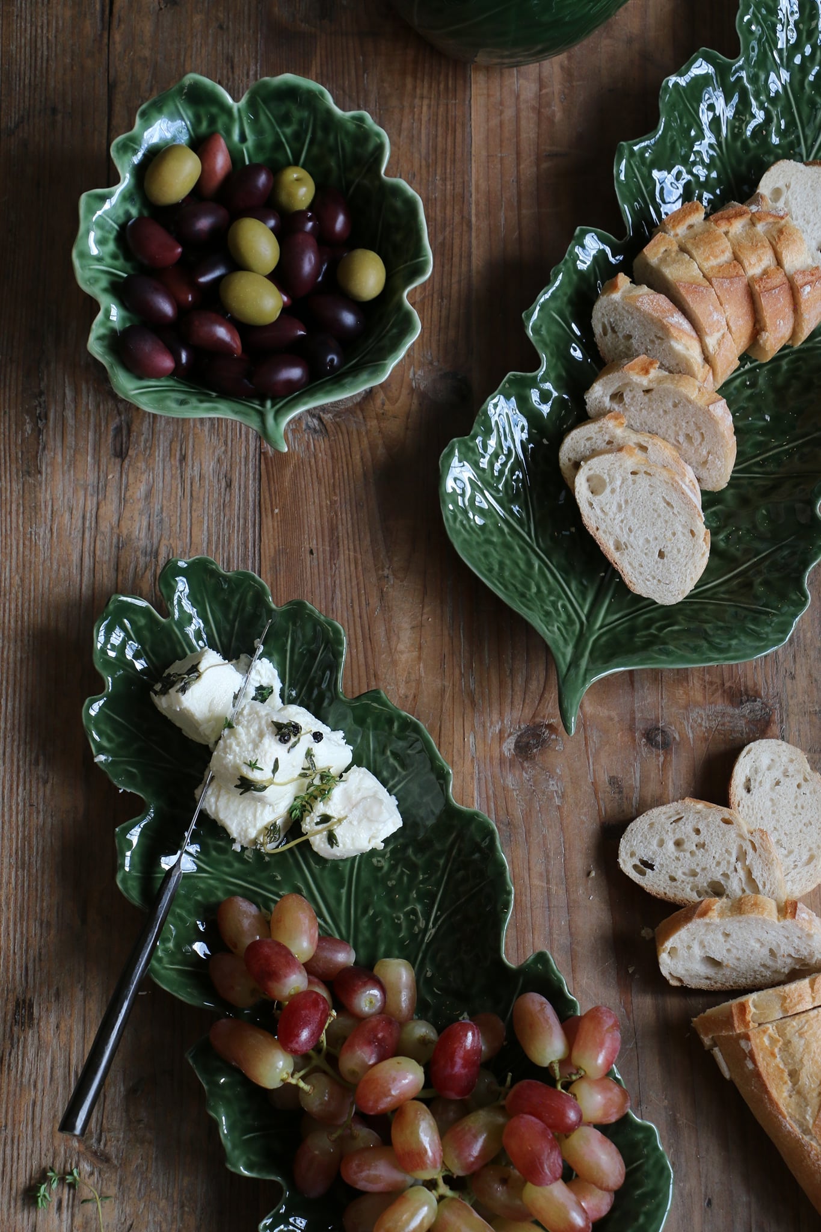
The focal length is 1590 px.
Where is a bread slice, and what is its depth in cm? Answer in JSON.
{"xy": [699, 854], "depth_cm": 76.1}
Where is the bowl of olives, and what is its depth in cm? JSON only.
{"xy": [250, 255], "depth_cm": 71.0}
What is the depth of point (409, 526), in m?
0.78
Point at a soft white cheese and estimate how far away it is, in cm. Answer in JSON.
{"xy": [250, 812], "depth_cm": 70.8}
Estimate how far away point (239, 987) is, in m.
0.70
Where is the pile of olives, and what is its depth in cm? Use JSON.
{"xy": [243, 276], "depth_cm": 70.9}
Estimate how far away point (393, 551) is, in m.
0.78
